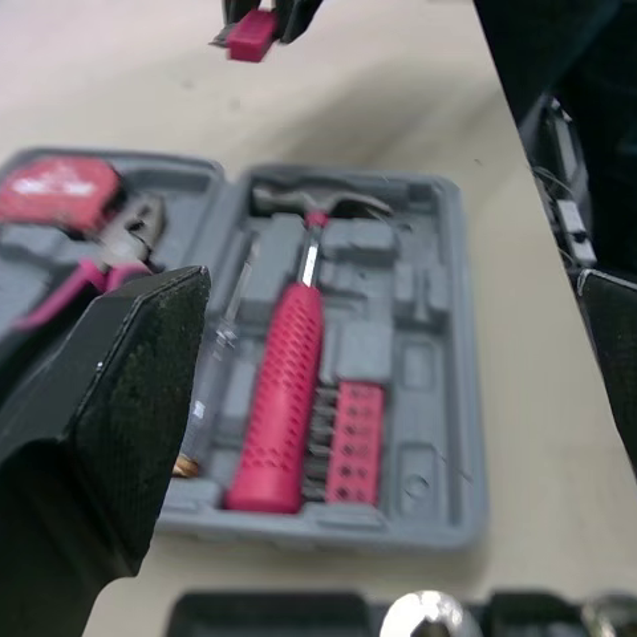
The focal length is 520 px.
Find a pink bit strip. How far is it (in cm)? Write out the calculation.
Pixel: (353, 446)
Endpoints: (332, 441), (381, 445)
Span in pixels = √((381 − 332)² + (445 − 441)²) = 49 px
Actual span ≈ 1.7 cm
Depth = focal length × actual span / span in pixels = 520 × 1.7 / 49 = 18.0 cm
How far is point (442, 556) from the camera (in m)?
0.164
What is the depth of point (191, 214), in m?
0.274
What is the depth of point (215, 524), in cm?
15.7
